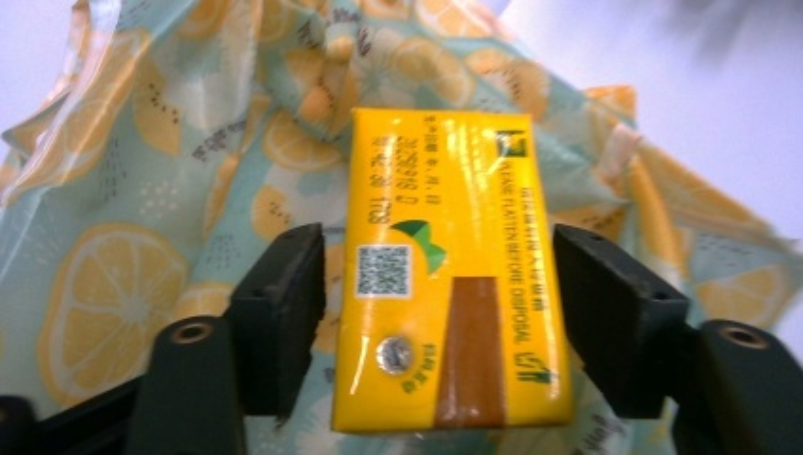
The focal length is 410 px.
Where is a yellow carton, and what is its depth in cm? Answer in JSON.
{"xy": [453, 363], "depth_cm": 7.5}
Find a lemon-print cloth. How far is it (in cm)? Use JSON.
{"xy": [178, 152], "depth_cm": 12.9}
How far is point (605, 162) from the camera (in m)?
0.132
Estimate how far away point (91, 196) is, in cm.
9.8
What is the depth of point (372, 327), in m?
0.066
